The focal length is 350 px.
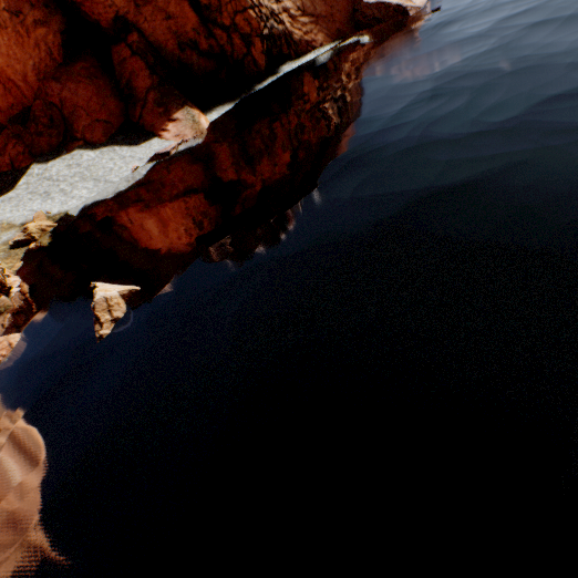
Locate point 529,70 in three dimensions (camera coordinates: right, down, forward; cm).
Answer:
(1127, -1022, 1587)

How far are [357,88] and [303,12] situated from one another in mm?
17525

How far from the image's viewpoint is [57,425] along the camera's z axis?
10712 millimetres

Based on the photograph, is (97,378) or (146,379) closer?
(146,379)

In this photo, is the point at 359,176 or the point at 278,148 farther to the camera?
the point at 278,148

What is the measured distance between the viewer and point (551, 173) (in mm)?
10531

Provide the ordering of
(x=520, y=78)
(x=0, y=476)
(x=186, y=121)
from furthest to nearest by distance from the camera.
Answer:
1. (x=186, y=121)
2. (x=520, y=78)
3. (x=0, y=476)

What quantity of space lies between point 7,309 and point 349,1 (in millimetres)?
38547

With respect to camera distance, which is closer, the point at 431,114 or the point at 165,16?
the point at 431,114

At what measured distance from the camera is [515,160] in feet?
38.2

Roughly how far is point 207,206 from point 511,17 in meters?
23.2

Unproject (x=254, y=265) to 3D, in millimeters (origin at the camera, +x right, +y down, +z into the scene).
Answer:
(-1218, -853, 12809)

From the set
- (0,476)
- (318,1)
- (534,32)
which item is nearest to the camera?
(0,476)

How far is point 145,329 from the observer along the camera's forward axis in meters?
12.4

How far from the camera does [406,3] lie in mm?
33182

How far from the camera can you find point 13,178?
29.6 m

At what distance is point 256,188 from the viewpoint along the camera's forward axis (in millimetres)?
17229

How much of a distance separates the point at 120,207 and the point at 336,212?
14953 millimetres

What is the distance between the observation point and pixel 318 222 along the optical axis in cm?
1328

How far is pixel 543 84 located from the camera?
14513 millimetres

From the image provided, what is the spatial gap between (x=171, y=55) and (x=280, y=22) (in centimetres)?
1044

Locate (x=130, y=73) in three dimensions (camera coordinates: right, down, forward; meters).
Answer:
(-12.98, -17.72, 30.06)

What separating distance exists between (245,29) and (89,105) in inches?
575
